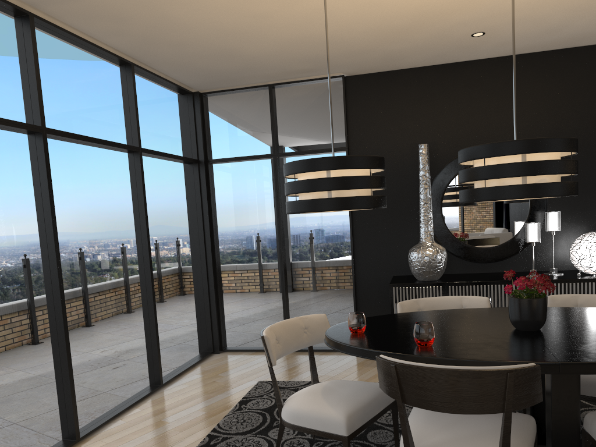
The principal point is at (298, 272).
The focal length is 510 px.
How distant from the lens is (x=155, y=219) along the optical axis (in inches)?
179

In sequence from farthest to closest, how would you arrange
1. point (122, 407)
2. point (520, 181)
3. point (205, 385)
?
point (205, 385) → point (122, 407) → point (520, 181)

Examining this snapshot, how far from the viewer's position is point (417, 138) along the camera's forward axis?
4.90m

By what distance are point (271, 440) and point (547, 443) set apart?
5.19 feet

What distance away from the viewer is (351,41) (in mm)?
3998

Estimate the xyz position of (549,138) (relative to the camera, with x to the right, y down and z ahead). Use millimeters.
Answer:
(1098, -584, 2240)

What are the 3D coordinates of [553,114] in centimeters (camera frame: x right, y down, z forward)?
(229, -142, 461)

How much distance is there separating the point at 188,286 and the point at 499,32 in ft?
11.5

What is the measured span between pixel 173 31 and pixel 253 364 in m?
2.98

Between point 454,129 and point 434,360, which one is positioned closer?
point 434,360

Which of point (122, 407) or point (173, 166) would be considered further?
point (173, 166)

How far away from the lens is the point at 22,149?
3.09 meters

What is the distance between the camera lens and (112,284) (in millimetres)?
3903

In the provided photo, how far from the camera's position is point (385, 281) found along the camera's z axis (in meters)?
5.13

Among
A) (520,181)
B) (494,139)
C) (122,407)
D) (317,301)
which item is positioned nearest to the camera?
(520,181)

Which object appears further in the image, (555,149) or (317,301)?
(317,301)

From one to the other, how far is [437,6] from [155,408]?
11.6 ft

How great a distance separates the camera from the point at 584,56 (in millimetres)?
4494

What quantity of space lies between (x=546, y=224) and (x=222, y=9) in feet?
10.5

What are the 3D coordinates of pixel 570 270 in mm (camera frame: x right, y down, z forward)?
(2476, -16, 4665)

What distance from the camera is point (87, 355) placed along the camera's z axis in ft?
11.8

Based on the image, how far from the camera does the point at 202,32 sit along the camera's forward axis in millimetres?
3637

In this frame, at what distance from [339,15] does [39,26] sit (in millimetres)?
1937
